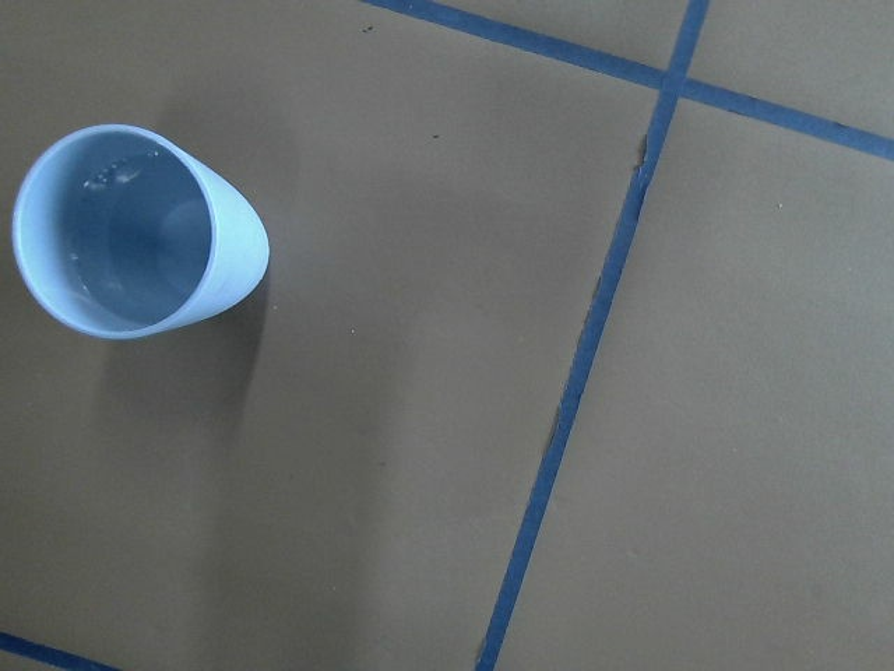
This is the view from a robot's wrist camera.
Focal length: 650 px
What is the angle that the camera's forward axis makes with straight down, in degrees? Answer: 4 degrees
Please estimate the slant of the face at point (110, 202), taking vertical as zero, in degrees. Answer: 4 degrees
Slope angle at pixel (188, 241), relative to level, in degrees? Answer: 15 degrees
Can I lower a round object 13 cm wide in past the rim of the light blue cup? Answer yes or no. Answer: No
